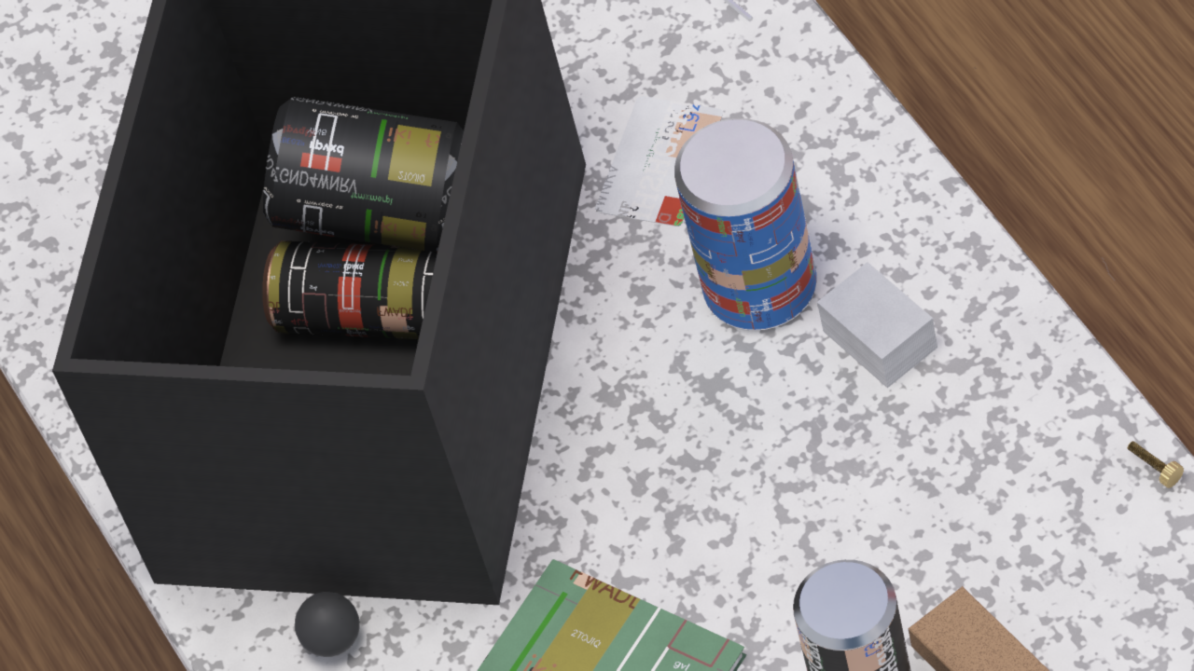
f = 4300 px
[request] Quick one: depth of the point at [297, 615], in metres? Roughly is fine. Answer in JSON.
[reply] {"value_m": 2.4}
[request] Please tell me the depth of the block @ [877, 324] as seen from the camera. Give it in metres. Roughly is fine. Answer in JSON.
[reply] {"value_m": 2.4}
[request] Could you work out the distance between the jar @ [360, 173] and the point at [906, 326], in metres? Roughly is fine. Answer in JSON.
[reply] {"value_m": 0.3}
[request] Depth estimate for the ball @ [326, 624], please. Give it in metres. Roughly is fine. Answer in JSON.
[reply] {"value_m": 2.3}
